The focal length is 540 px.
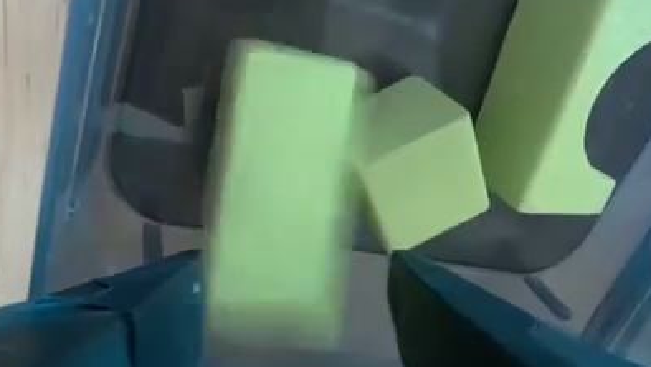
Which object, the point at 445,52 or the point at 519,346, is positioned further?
the point at 445,52

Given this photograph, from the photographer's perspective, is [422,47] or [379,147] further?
[422,47]

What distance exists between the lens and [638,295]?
0.716 ft

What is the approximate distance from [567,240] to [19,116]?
19.1 centimetres

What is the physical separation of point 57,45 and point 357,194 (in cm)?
8.1

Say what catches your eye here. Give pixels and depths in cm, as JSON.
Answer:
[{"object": "green cube", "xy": [425, 182], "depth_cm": 13.4}, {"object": "green arch", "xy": [590, 90], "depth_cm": 13.5}, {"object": "light green bar", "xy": [281, 195], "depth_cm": 11.5}]

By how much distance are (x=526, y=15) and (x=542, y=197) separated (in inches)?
1.90

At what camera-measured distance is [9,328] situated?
5.3 cm

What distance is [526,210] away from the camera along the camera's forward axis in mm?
148

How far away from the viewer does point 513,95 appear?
147 mm

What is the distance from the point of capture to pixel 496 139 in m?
0.154

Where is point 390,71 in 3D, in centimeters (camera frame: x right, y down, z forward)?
(1.8, -3.2, 15.5)

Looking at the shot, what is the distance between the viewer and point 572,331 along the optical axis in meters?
0.230

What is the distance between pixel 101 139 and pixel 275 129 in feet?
0.181

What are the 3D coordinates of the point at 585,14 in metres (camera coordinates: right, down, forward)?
(0.058, -0.038, 0.130)

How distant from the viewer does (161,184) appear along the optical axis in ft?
0.482

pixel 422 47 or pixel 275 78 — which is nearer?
pixel 275 78

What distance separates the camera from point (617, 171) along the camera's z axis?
0.676 feet
